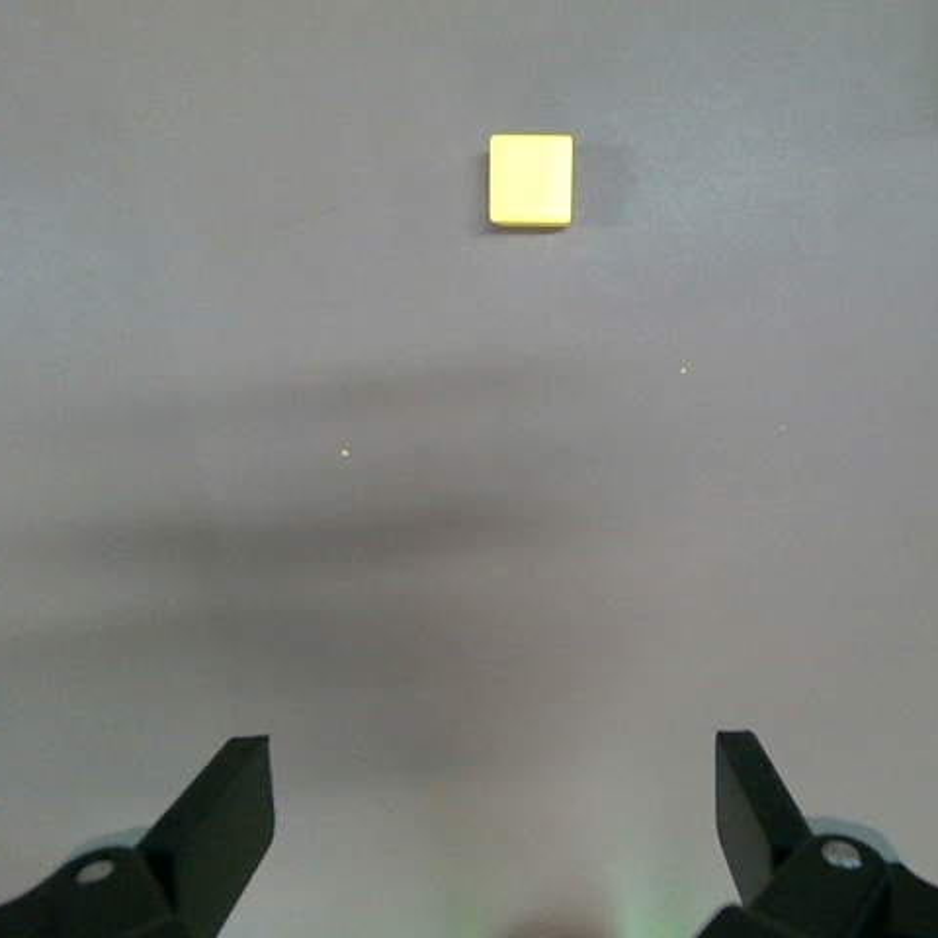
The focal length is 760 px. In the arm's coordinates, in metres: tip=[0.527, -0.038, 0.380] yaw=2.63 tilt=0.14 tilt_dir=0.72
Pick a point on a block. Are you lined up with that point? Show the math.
Block: at (532, 178)
Going straight down, the gripper lands at: (547, 423)
Offset right in the image ~ -0.006 m
Offset up in the image ~ 0.157 m
Image right, in the arm's axes = (cos(yaw), sin(yaw)) = (cos(2.63), sin(2.63)) = (-0.872, 0.490)
Image up, in the arm's axes = (-sin(yaw), cos(yaw)) = (-0.490, -0.872)
Move = offset right * image right + offset up * image up = -0.006 * (-0.872, 0.490) + 0.157 * (-0.490, -0.872) = (-0.072, -0.140) m
Goal = tip + move = (0.527, -0.038) + (-0.072, -0.140) = (0.455, -0.178) m
Length of the move = sqrt((-0.072)**2 + (-0.140)**2) = 0.157 m
Lined up (within 0.02 m)? 0.157 >= 0.02, so no
